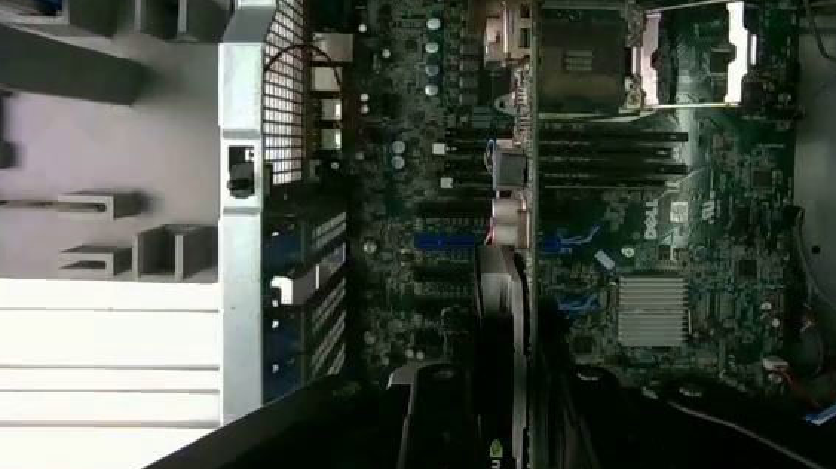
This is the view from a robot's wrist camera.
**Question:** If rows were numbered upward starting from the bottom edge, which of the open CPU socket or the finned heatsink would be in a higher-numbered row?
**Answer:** the open CPU socket

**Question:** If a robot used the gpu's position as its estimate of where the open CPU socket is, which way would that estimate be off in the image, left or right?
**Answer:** left

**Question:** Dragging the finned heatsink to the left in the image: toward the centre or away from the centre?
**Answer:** toward the centre

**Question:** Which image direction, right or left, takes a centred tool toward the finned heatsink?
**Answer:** right

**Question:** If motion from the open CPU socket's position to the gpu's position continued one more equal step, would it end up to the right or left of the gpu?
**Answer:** left

